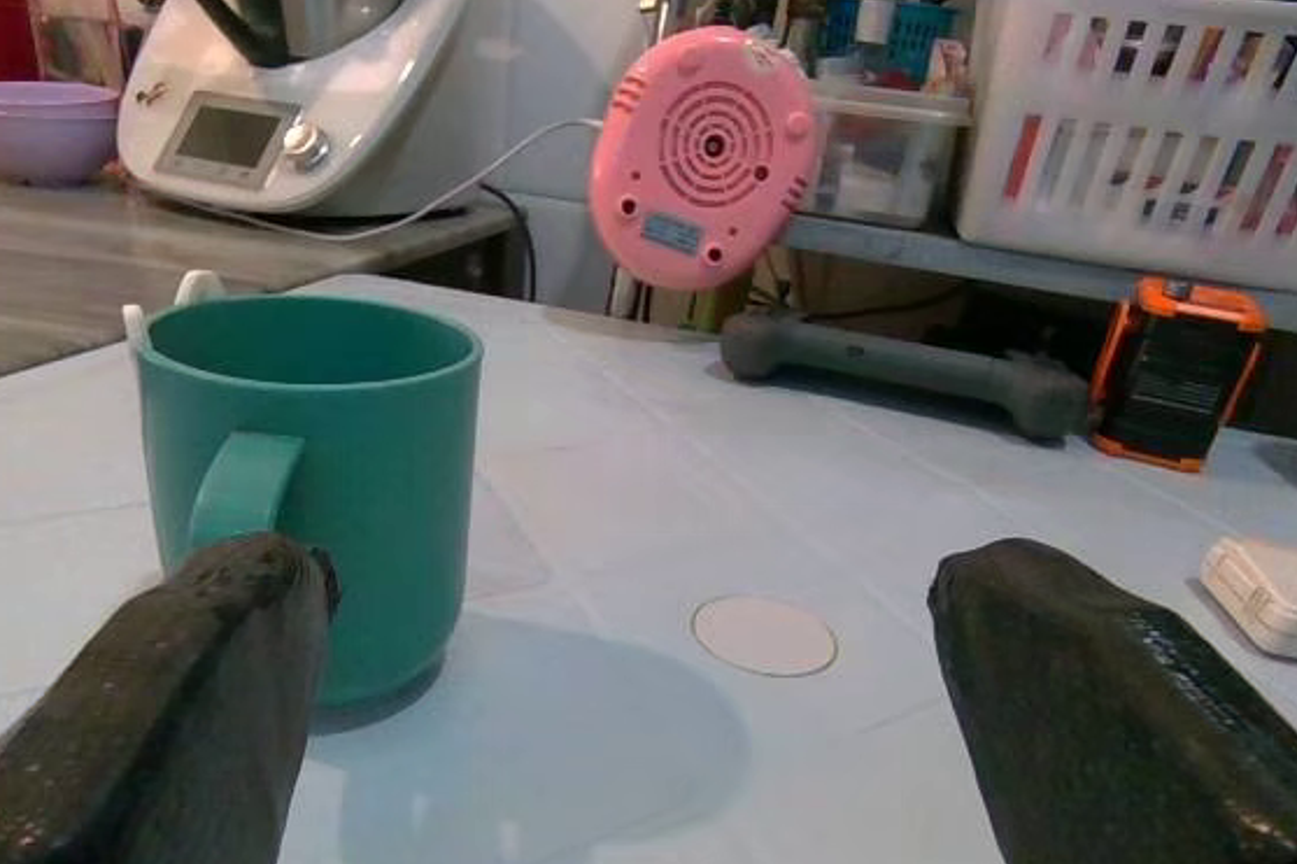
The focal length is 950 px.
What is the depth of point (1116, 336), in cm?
50.8
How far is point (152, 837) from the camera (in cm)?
6.1
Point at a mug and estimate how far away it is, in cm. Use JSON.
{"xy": [306, 418], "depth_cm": 19.9}
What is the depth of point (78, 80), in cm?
94.9
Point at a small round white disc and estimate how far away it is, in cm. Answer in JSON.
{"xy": [755, 634], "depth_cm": 31.2}
